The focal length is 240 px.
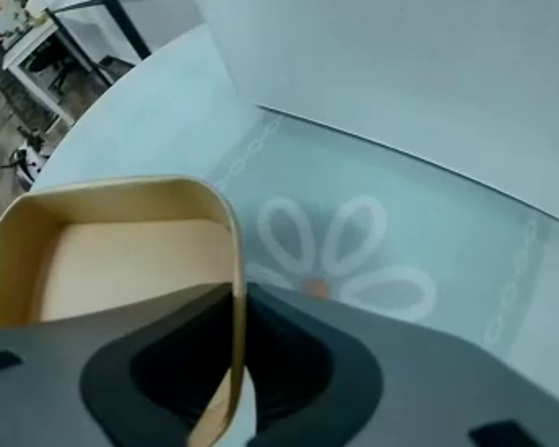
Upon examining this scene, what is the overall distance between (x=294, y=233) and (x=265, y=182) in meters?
0.05

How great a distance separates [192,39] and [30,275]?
410 mm

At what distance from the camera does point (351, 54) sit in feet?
0.40

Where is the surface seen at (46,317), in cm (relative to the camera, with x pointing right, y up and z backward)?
(-15.8, -7.7, -12.9)

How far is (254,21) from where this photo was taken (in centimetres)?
12.7

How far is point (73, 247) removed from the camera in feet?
0.45

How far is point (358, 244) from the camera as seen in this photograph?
0.18 metres

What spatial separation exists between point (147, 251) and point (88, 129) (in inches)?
12.34

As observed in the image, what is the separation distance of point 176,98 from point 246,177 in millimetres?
171

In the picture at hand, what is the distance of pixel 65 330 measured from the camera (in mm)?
53

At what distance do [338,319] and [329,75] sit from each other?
14.5cm

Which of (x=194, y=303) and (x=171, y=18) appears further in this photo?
(x=171, y=18)

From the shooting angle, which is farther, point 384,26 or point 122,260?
point 122,260

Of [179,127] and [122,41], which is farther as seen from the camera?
[122,41]

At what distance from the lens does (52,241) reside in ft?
0.44

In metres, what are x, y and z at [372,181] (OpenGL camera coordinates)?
(0.077, 0.032, -0.196)

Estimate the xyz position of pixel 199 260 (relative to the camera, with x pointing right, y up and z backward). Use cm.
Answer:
(-4.6, -2.3, -14.0)

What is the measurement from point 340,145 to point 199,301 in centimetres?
17.5

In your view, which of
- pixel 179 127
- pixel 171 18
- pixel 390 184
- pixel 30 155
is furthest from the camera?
pixel 30 155

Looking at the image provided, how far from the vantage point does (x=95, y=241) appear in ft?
0.46

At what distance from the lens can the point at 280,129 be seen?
22.8 centimetres

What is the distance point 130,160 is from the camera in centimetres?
25.5

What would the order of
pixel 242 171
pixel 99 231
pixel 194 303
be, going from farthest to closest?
pixel 242 171 > pixel 99 231 > pixel 194 303
